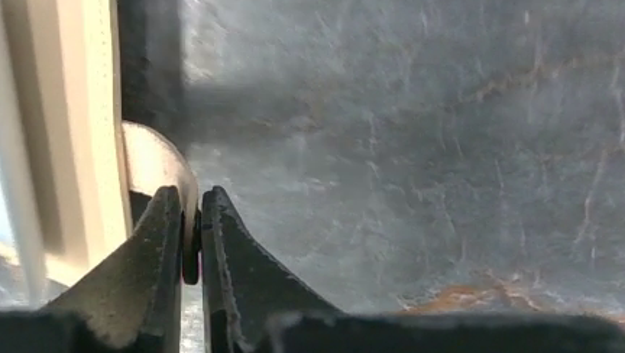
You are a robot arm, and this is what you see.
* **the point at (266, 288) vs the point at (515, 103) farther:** The point at (515, 103)
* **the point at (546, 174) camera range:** 6.7 inches
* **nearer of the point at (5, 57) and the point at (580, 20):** The point at (580, 20)
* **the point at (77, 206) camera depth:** 7.8 inches
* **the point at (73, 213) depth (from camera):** 7.9 inches
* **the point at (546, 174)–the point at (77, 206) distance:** 5.5 inches
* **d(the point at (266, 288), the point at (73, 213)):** 5.3 inches
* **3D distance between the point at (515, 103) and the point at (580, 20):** 0.9 inches
